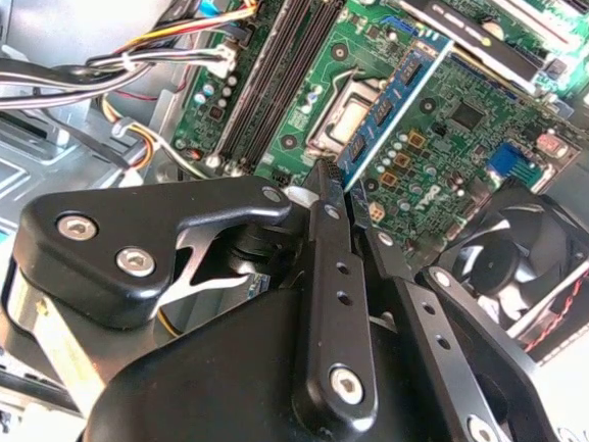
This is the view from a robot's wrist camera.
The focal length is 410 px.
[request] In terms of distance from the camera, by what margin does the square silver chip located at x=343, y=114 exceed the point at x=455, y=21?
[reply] 0.094 m
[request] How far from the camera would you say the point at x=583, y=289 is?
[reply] 0.192 m
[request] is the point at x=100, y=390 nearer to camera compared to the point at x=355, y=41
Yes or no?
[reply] yes
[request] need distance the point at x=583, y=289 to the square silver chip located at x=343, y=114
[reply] 0.183 m
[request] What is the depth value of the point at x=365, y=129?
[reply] 0.163 m
